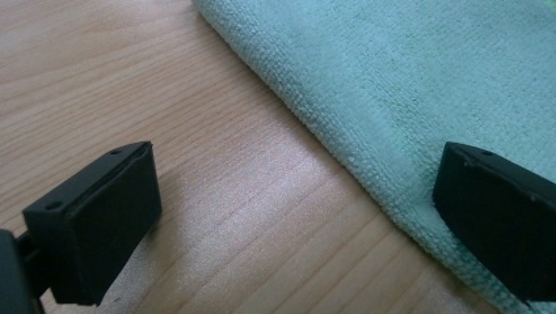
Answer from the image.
What's the camera depth reading for pixel 116,238?
6.5 cm
distance from camera to pixel 160,85?
11.5 cm
For this image, determine the depth of pixel 287,257.
9.0 cm
Depth of pixel 415,293 from the viewer?
8.7 cm
i need the depth for pixel 375,51
11.1 cm
Which is closer to the camera if you compare pixel 137,87 and pixel 513,259?
pixel 513,259
